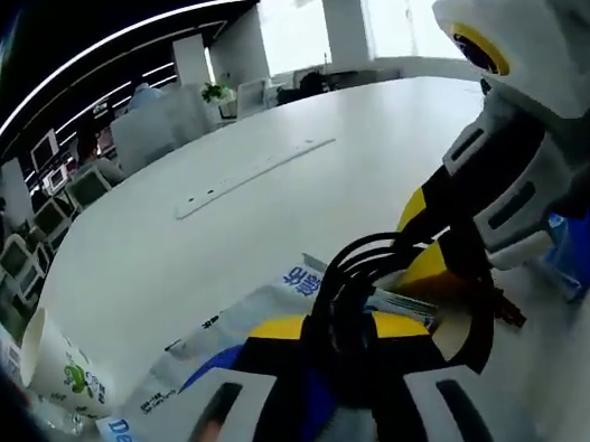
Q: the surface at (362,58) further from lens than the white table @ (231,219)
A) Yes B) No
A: A
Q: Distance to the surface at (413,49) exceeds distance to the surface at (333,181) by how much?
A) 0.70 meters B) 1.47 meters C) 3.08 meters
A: B
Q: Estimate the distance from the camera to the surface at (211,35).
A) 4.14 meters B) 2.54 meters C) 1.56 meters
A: A
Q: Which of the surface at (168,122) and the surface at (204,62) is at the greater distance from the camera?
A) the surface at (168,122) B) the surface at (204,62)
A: B
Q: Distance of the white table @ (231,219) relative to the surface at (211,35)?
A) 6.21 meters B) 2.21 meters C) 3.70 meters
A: A
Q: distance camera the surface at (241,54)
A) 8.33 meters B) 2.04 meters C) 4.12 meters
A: C
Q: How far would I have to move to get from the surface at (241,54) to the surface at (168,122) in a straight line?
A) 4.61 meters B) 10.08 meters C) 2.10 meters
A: A
